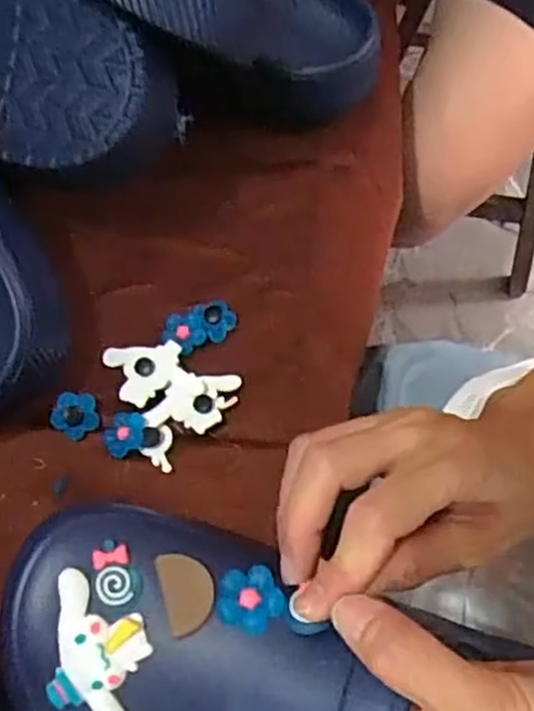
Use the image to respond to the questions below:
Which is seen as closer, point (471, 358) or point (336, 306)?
point (336, 306)

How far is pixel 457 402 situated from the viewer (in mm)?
491

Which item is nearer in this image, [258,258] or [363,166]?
[258,258]

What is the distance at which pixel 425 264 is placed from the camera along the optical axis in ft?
3.865

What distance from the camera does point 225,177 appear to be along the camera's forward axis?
0.466m

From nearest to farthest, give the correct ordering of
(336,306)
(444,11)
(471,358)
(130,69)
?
1. (130,69)
2. (336,306)
3. (471,358)
4. (444,11)

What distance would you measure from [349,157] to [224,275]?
0.410 feet

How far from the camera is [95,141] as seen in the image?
1.182 ft

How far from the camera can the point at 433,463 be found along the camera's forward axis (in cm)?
25.7

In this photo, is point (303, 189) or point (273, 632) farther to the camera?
point (303, 189)

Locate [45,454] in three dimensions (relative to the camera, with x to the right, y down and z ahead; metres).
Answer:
(-0.119, 0.053, 0.380)

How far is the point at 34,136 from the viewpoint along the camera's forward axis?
1.232ft

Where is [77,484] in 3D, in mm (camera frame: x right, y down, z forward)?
(-100, 68, 371)

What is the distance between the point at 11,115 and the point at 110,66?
0.068m

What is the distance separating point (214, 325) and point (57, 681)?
21.1 centimetres

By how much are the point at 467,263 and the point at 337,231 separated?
778 mm

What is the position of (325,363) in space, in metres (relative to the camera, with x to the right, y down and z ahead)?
(0.033, 0.005, 0.411)

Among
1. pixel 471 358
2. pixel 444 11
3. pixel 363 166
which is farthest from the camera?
pixel 444 11

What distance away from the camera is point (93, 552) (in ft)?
0.862

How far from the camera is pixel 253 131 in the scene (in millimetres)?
470

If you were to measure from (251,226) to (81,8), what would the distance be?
155 mm

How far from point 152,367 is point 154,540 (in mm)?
136

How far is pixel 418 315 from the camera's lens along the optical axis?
116.3cm
